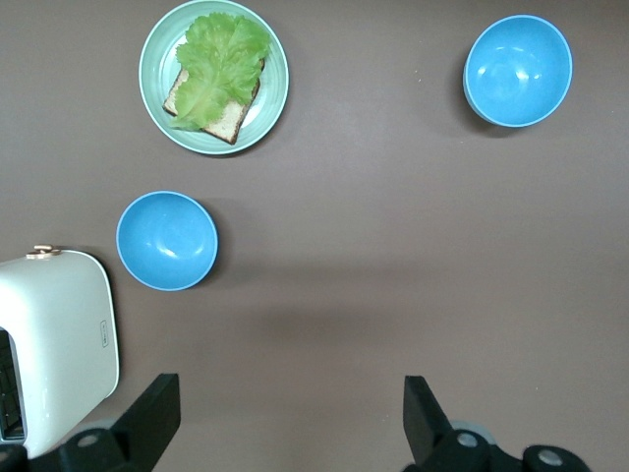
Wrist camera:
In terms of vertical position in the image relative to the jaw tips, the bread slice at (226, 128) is further up.
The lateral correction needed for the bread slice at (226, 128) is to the left.
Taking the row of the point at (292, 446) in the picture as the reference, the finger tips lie above it.
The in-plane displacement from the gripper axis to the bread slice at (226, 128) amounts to 4.5 in left and 7.2 in up.
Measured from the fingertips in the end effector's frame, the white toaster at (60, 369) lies 11.6 in left, 4.5 in down and 10.7 in forward.
